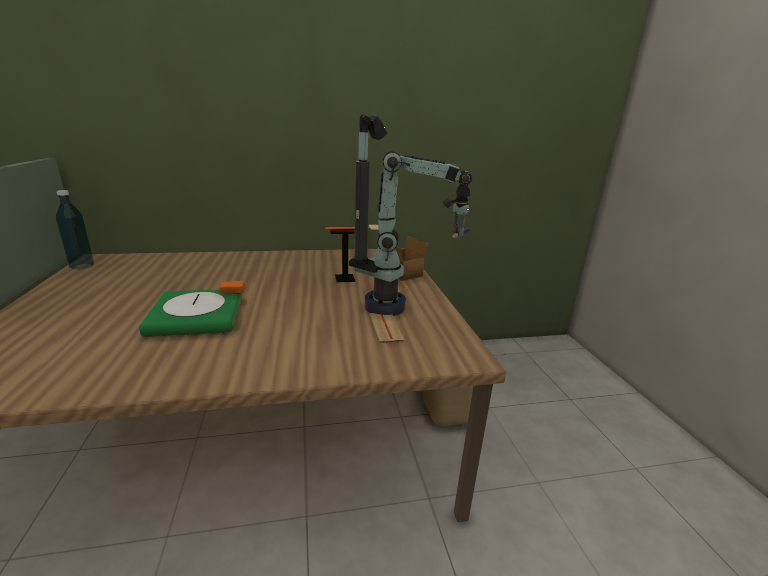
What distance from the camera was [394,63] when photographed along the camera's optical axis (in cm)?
209.2

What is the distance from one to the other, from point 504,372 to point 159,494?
1.457 m

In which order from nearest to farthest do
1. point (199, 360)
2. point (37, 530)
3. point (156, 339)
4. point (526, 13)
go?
point (199, 360) → point (156, 339) → point (37, 530) → point (526, 13)

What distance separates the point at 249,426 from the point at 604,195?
2541mm

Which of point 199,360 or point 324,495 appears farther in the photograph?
point 324,495

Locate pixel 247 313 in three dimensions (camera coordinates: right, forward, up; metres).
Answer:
(-0.532, 1.574, -0.099)

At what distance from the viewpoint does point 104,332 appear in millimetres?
1398

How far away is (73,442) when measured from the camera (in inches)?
73.56

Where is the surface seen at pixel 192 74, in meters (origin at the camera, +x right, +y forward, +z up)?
(-0.920, 1.941, 1.026)

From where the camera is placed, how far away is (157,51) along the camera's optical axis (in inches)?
73.98

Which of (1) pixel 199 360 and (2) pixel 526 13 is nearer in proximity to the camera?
(1) pixel 199 360

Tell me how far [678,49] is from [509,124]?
2.881ft

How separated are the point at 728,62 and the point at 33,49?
123.06 inches

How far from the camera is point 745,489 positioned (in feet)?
5.866

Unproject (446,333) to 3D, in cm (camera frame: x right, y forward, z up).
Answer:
(23.2, 149.6, -16.9)

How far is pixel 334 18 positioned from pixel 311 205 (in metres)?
0.920

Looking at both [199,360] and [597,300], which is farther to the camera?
[597,300]

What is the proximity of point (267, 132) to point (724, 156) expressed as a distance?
220.8 cm

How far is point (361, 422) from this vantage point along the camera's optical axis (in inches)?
81.59

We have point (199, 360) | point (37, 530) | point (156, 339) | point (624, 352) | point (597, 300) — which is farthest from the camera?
point (597, 300)

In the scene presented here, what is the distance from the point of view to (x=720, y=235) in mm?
1906

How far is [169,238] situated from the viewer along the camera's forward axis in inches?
87.17

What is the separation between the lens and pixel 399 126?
221.9cm
